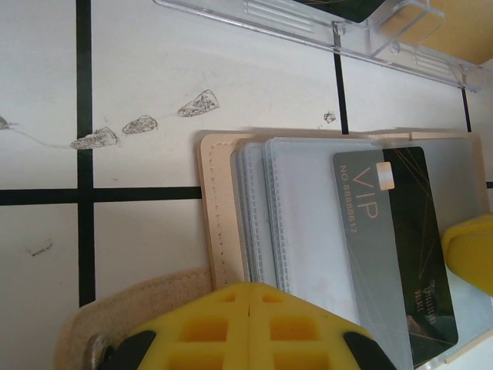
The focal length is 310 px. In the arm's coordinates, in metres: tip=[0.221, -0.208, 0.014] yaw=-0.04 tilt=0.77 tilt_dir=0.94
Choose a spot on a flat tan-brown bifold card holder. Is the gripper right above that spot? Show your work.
Flat tan-brown bifold card holder: at (219, 232)
Where the gripper would land: (239, 294)
Offset right in the picture ≈ -0.009 m
Offset up in the picture ≈ 0.020 m
Picture right, in the arm's axes = (cos(yaw), sin(yaw)) = (cos(-0.04), sin(-0.04)) = (0.999, -0.040)
Picture up, in the arm's axes = (-sin(yaw), cos(yaw)) = (0.040, 0.999)
Move = offset right × picture right + offset up × picture up = -0.009 × (0.999, -0.040) + 0.020 × (0.040, 0.999) = (-0.008, 0.020) m
Target = tip + move = (0.221, -0.208) + (-0.008, 0.020) = (0.213, -0.188) m
Distance to move = √((-0.008)² + 0.020²) = 0.022 m
Lined up (within 0.02 m)? 0.022 ≥ 0.02, so no
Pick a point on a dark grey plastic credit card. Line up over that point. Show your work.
Dark grey plastic credit card: at (400, 255)
Where the gripper would land: (239, 294)
Offset right in the picture ≈ 0.067 m
Offset up in the picture ≈ 0.011 m
Picture right, in the arm's axes = (cos(yaw), sin(yaw)) = (cos(-0.04), sin(-0.04)) = (0.999, -0.040)
Picture up, in the arm's axes = (-sin(yaw), cos(yaw)) = (0.040, 0.999)
Move = offset right × picture right + offset up × picture up = 0.067 × (0.999, -0.040) + 0.011 × (0.040, 0.999) = (0.067, 0.008) m
Target = tip + move = (0.221, -0.208) + (0.067, 0.008) = (0.288, -0.200) m
Distance to move = √(0.067² + 0.008²) = 0.067 m
Already lined up (within 0.02 m)? 0.067 ≥ 0.02, so no
